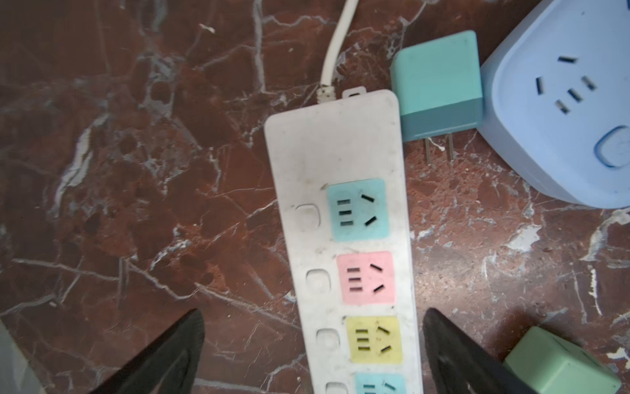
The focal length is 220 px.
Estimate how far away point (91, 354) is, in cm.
25.2
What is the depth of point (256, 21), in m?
0.15
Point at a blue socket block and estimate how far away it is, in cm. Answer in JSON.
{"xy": [561, 137], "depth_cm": 10.8}
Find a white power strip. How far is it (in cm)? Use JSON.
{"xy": [340, 153], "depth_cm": 13.0}
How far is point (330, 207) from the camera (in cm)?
13.7
